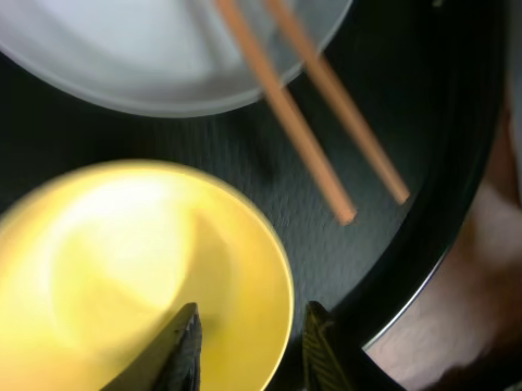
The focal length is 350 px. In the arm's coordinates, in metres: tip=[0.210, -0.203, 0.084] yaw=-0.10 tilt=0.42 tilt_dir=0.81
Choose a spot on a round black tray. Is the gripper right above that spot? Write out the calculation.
Round black tray: at (1, 131)
Where the gripper would land: (208, 242)
Offset right in the picture ≈ -0.090 m
Offset up in the picture ≈ 0.053 m
Picture right, in the arm's axes = (cos(yaw), sin(yaw)) = (cos(-0.10), sin(-0.10)) = (0.995, -0.100)
Picture up, in the arm's axes = (-sin(yaw), cos(yaw)) = (0.100, 0.995)
Move = offset right × picture right + offset up × picture up = -0.090 × (0.995, -0.100) + 0.053 × (0.100, 0.995) = (-0.084, 0.062) m
New position = tip + move = (0.210, -0.203) + (-0.084, 0.062) = (0.126, -0.141) m
Length of the move = √((-0.084)² + 0.062²) = 0.104 m
Lined up (within 0.02 m)? 0.104 ≥ 0.02, so no
